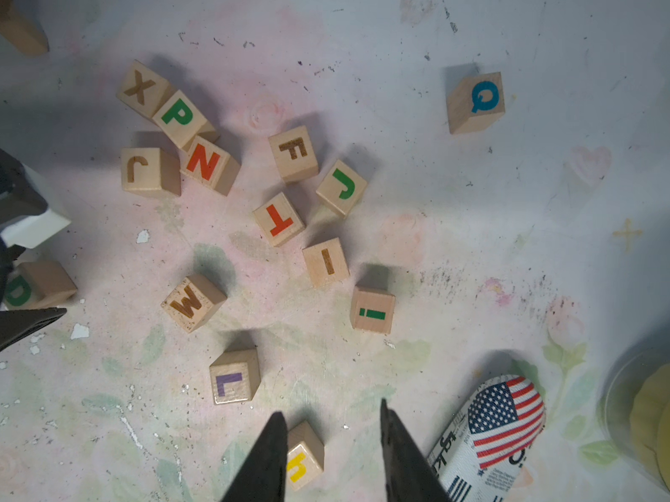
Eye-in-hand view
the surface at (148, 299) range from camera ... 24.0 cm
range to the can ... 22.0 cm
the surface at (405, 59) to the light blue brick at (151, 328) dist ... no light blue brick visible
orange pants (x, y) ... orange pants not found
